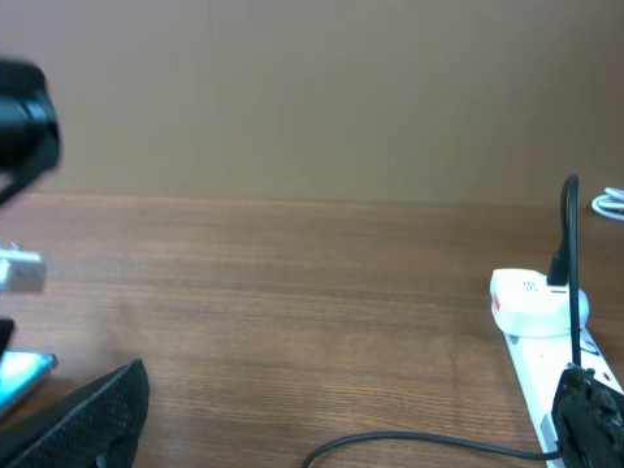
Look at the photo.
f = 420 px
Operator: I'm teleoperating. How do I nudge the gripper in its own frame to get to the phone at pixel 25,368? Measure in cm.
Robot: 25.0 centimetres left; 15.5 centimetres down; 17.3 centimetres forward
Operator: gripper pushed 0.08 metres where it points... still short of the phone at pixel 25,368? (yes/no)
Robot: yes
